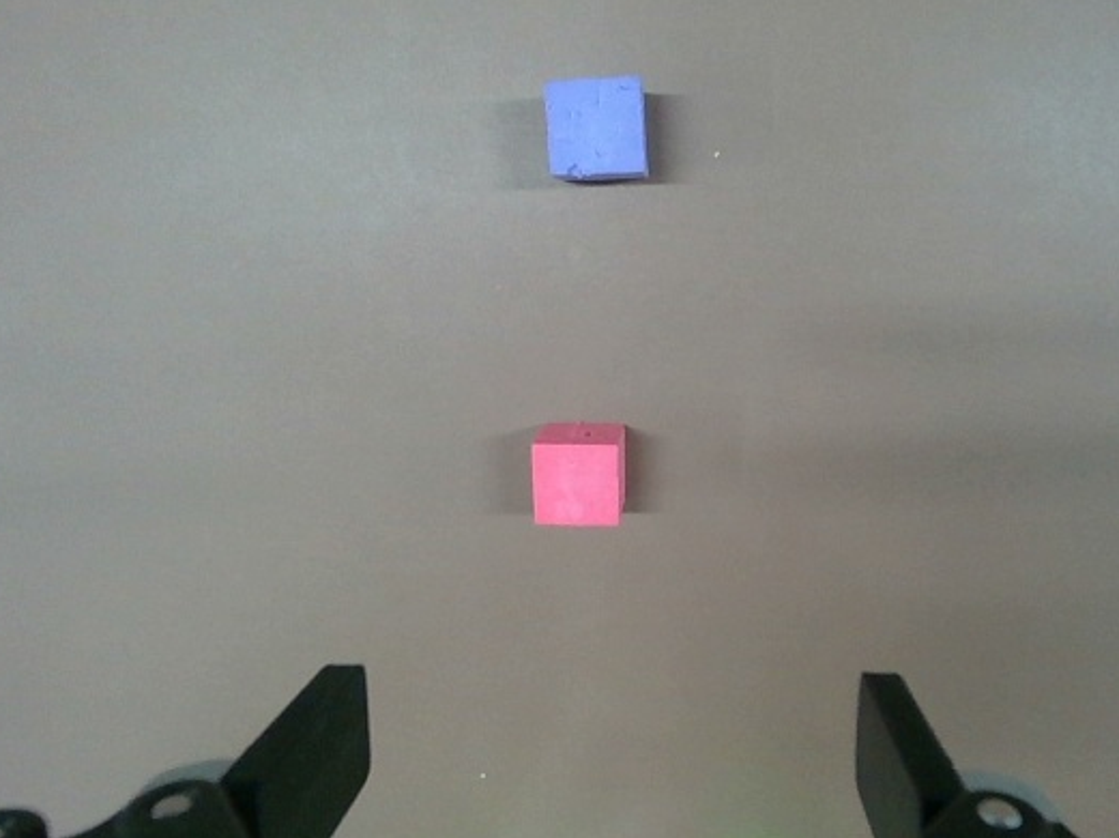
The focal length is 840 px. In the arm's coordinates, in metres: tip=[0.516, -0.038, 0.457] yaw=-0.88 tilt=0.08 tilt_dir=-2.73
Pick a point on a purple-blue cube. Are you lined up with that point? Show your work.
Purple-blue cube: pixel (596, 114)
Going straight down, the gripper lands at: (666, 385)
Gap right in the picture ≈ -0.040 m
Gap up in the picture ≈ 0.184 m
Picture right, in the arm's axes = (cos(yaw), sin(yaw)) = (cos(-0.88), sin(-0.88)) = (0.637, -0.771)
Picture up, in the arm's axes = (-sin(yaw), cos(yaw)) = (0.771, 0.637)
Move = gap right · picture right + gap up · picture up = -0.040 · (0.637, -0.771) + 0.184 · (0.771, 0.637) = (0.116, 0.148) m
Target = tip + move = (0.516, -0.038) + (0.116, 0.148) = (0.632, 0.110) m
Distance to move = √(0.116² + 0.148²) = 0.188 m
Lined up (within 0.02 m)? 0.188 ≥ 0.02, so no
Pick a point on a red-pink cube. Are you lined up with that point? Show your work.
Red-pink cube: pixel (576, 458)
Going straight down, the gripper lands at: (666, 385)
Gap right in the picture ≈ -0.061 m
Gap up in the picture ≈ -0.041 m
Picture right, in the arm's axes = (cos(yaw), sin(yaw)) = (cos(-0.88), sin(-0.88)) = (0.637, -0.771)
Picture up, in the arm's axes = (-sin(yaw), cos(yaw)) = (0.771, 0.637)
Move = gap right · picture right + gap up · picture up = -0.061 · (0.637, -0.771) + (-0.041) · (0.771, 0.637) = (-0.070, 0.021) m
Target = tip + move = (0.516, -0.038) + (-0.070, 0.021) = (0.446, -0.017) m
Distance to move = √((-0.070)² + 0.021²) = 0.073 m
Lined up (within 0.02 m)? 0.073 ≥ 0.02, so no
